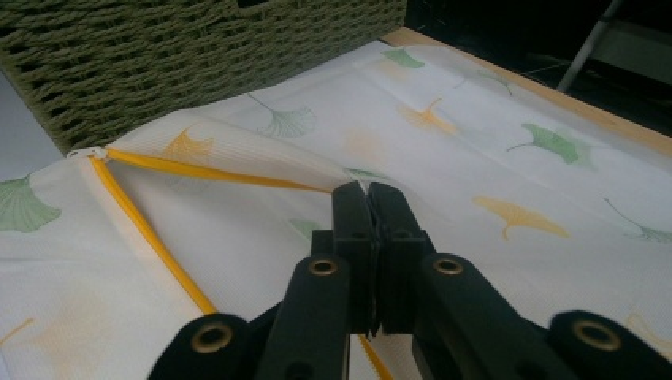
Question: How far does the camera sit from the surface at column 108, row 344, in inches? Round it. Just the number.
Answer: 7

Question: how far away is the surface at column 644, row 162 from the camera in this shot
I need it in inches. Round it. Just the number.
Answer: 12

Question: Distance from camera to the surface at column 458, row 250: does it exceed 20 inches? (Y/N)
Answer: N

